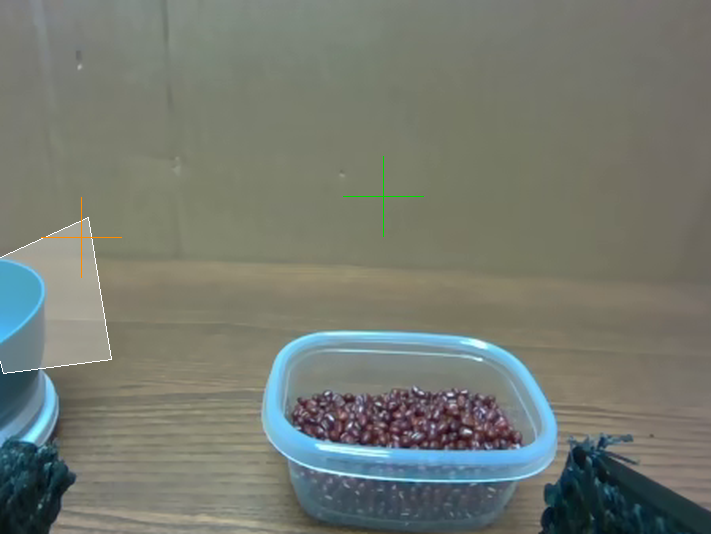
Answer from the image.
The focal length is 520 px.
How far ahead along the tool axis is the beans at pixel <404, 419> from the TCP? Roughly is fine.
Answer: About 0.18 m.
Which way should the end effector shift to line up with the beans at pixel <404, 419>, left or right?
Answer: Right.
